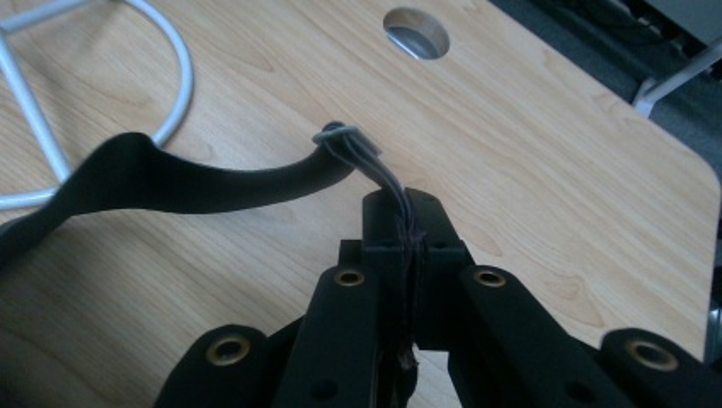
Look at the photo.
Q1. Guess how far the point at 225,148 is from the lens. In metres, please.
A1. Approximately 0.180 metres

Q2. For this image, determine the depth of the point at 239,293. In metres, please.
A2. Approximately 0.155 metres

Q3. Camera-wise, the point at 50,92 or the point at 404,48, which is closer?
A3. The point at 50,92

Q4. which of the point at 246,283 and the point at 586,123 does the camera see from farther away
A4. The point at 586,123

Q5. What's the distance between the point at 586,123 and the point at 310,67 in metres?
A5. Approximately 0.197 metres

